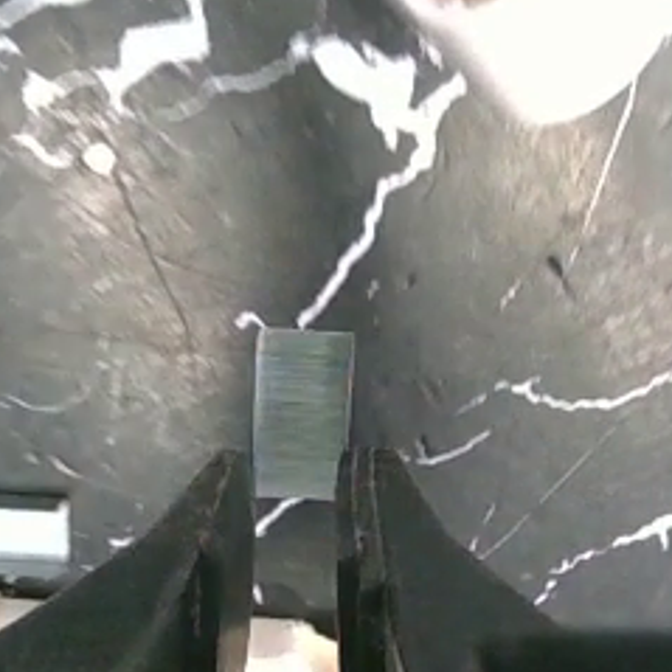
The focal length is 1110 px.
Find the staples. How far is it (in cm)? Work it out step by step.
Pixel: (302, 397)
Endpoints: (255, 412), (350, 416)
Size in the image = √((350 − 255)² + (416 − 412)²) = 95 px
Actual size ≈ 1.3 cm
Depth = focal length × actual size ÷ size in the image = 1110 × 1.3 ÷ 95 = 15.2 cm
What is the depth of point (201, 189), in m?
0.177
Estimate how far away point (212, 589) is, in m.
0.095
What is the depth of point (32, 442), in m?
0.189
